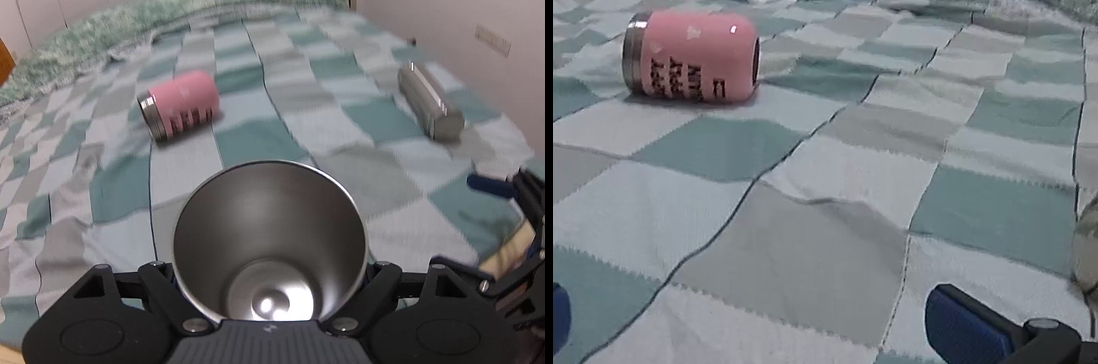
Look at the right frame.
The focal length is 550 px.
Estimate the true distance between the pink cup at (690, 58) and the checked bedspread at (823, 217). Measure in mm. Use a full sentence.
The checked bedspread at (823, 217) lies at a distance from the pink cup at (690, 58) of about 230 mm.
Before I go further, how long is the pink cup at (690, 58)? Measure in mm. Use a full sentence.
The overall length of the pink cup at (690, 58) works out to 124 mm.
Along the viewing direction, how far away is the pink cup at (690, 58)? Measure in mm. Use a full sentence.
From the viewpoint of this photo, the pink cup at (690, 58) is 469 mm away.
How wide should I open the fingers to get around the pink cup at (690, 58)? Measure in mm. Use a full sentence.
Measured across, the pink cup at (690, 58) comes to 83 mm.
I want to know how far the checked bedspread at (823, 217) is from the camera. Measure in mm. Use a full sentence.
The camera sees the checked bedspread at (823, 217) at a depth of 294 mm.
